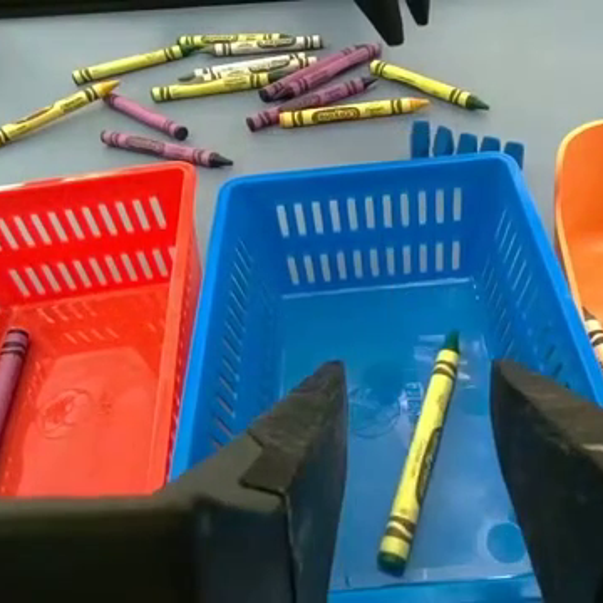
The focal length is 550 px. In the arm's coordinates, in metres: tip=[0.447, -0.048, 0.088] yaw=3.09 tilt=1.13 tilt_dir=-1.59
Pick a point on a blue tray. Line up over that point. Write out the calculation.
Blue tray: at (372, 257)
Where the gripper would land: (415, 544)
Offset right in the picture ≈ -0.012 m
Offset up in the picture ≈ 0.114 m
Picture right, in the arm's axes = (cos(yaw), sin(yaw)) = (cos(3.09), sin(3.09)) = (-0.999, 0.052)
Picture up, in the arm's axes = (-sin(yaw), cos(yaw)) = (-0.052, -0.999)
Move = offset right × picture right + offset up × picture up = -0.012 × (-0.999, 0.052) + 0.114 × (-0.052, -0.999) = (0.006, -0.115) m
New position = tip + move = (0.447, -0.048) + (0.006, -0.115) = (0.453, -0.163) m
Length of the move = √(0.006² + (-0.115)²) = 0.115 m
Already lined up (within 0.02 m)? 0.115 ≥ 0.02, so no
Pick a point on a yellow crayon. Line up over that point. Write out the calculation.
Yellow crayon: at (394, 550)
Where the gripper would land: (415, 544)
Offset right in the picture ≈ -0.006 m
Offset up in the picture ≈ -0.001 m
Picture right, in the arm's axes = (cos(yaw), sin(yaw)) = (cos(3.09), sin(3.09)) = (-0.999, 0.052)
Picture up, in the arm's axes = (-sin(yaw), cos(yaw)) = (-0.052, -0.999)
Move = offset right × picture right + offset up × picture up = -0.006 × (-0.999, 0.052) + (-0.001) × (-0.052, -0.999) = (0.006, 0.001) m
New position = tip + move = (0.447, -0.048) + (0.006, 0.001) = (0.453, -0.047) m
Length of the move = √(0.006² + 0.001²) = 0.006 m
Already lined up (within 0.02 m)? 0.006 < 0.02, so yes
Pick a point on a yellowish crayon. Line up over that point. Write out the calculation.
Yellowish crayon: at (384, 69)
Where the gripper would land: (415, 544)
Offset right in the picture ≈ -0.003 m
Offset up in the picture ≈ 0.295 m
Picture right, in the arm's axes = (cos(yaw), sin(yaw)) = (cos(3.09), sin(3.09)) = (-0.999, 0.052)
Picture up, in the arm's axes = (-sin(yaw), cos(yaw)) = (-0.052, -0.999)
Move = offset right × picture right + offset up × picture up = -0.003 × (-0.999, 0.052) + 0.295 × (-0.052, -0.999) = (-0.012, -0.295) m
New position = tip + move = (0.447, -0.048) + (-0.012, -0.295) = (0.435, -0.343) m
Length of the move = √((-0.012)² + (-0.295)²) = 0.295 m
Already lined up (within 0.02 m)? 0.295 ≥ 0.02, so no
